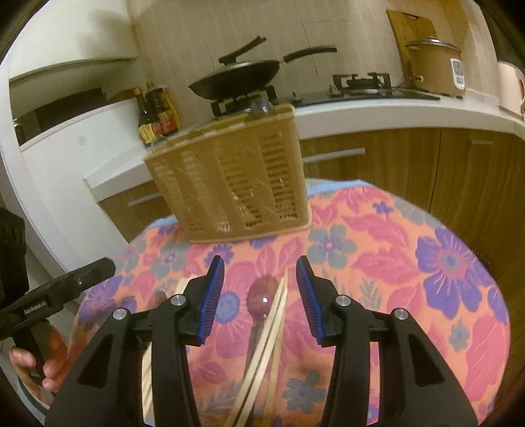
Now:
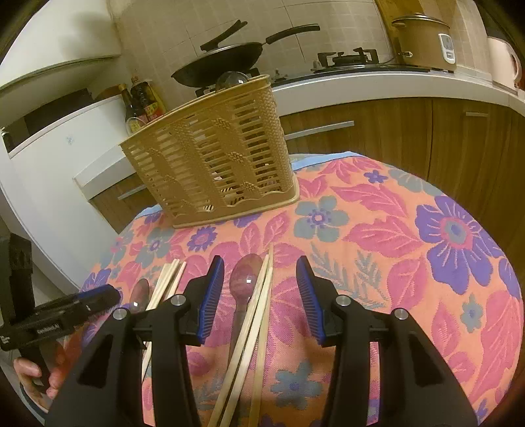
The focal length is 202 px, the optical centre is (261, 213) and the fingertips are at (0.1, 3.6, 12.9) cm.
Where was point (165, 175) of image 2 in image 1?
[187, 194]
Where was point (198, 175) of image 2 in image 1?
[219, 197]
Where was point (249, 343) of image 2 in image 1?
[264, 356]
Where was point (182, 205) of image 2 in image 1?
[201, 223]
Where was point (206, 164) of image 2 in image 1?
[229, 188]
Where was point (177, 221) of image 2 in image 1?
[193, 237]
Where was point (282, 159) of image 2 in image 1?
[300, 188]
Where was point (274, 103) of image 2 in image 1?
[297, 137]
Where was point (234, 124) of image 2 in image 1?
[259, 154]
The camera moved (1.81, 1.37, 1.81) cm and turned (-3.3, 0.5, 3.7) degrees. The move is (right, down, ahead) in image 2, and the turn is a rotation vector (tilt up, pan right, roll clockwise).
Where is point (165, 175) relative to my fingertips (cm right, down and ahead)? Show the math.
In image 1: (187, 194)
Lens distortion: too large to triangulate
Estimated depth ≈ 21.5 cm
Right of the camera ≈ -11.2 cm
Down from the camera ≈ -4.5 cm
Offset = (right, down, depth) - fingertips = (-11.2, -4.5, 21.5) - (0.1, 3.6, 12.9) = (-11.3, -8.1, 8.6) cm
Would the fingertips close on that exact spot? no
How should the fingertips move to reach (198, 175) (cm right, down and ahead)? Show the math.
In image 1: (219, 197)
Lens distortion: too large to triangulate
Estimated depth ≈ 21.4 cm
Right of the camera ≈ -7.0 cm
Down from the camera ≈ -4.2 cm
Offset = (right, down, depth) - fingertips = (-7.0, -4.2, 21.4) - (0.1, 3.6, 12.9) = (-7.1, -7.8, 8.5) cm
Would the fingertips close on that exact spot? no
